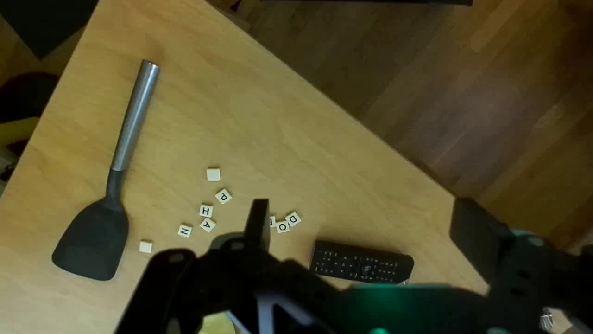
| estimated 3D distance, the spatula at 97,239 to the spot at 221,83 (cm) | 30.3 |
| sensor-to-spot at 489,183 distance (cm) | 138.1 |
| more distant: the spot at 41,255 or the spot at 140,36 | spot at 41,255 |
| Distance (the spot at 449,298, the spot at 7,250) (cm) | 71.0 |
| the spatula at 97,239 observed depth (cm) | 51.7 |
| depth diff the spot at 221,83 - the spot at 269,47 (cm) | -73.1 |
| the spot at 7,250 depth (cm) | 56.2 |
